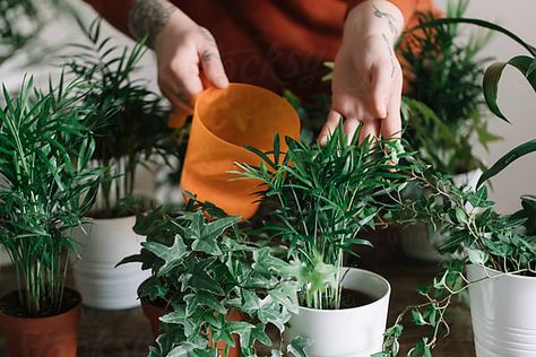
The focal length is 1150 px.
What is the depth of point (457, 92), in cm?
161.7
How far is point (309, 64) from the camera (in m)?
1.608
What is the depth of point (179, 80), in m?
1.463
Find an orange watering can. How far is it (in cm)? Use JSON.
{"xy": [230, 141], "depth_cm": 145.0}
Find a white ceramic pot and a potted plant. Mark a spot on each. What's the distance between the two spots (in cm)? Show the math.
White ceramic pot: pixel (104, 262), depth ≈ 151.9 cm
Potted plant: pixel (124, 159), depth ≈ 160.3 cm
Offset in the image plane ≈ 13.9 cm
Depth offset = 160.3 − 151.9 = 8.4 cm
Distance = √(offset in the image plane² + depth offset²) = √(13.9² + 8.4²) = 16.2 cm
